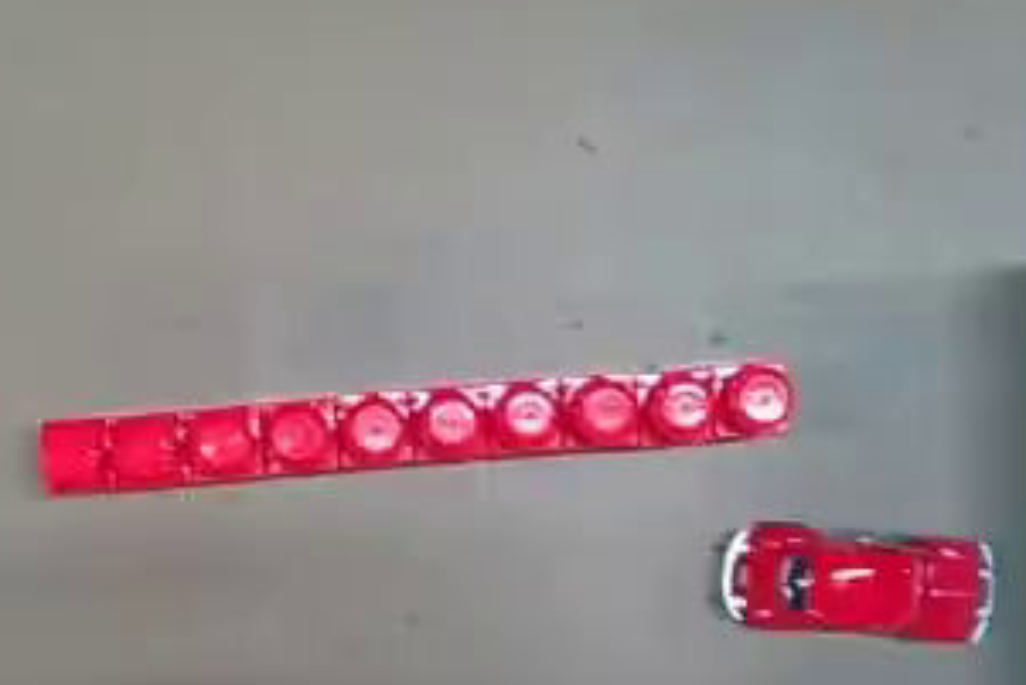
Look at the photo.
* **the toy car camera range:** 56.8 centimeters.
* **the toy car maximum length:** 11.1 centimeters.
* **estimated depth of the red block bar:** 54.3 centimeters.
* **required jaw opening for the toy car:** 4.1 centimeters.
